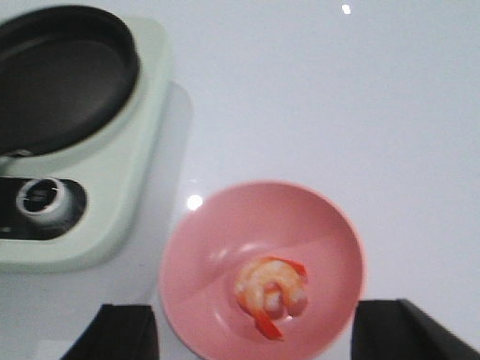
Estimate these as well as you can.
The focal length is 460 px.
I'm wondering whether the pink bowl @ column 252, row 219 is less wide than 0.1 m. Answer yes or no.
No
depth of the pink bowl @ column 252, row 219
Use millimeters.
341 mm
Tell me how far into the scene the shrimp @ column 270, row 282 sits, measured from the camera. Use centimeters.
33.6 cm
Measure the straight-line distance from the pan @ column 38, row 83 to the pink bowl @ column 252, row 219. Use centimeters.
22.8 cm
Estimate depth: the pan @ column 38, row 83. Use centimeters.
40.3 cm
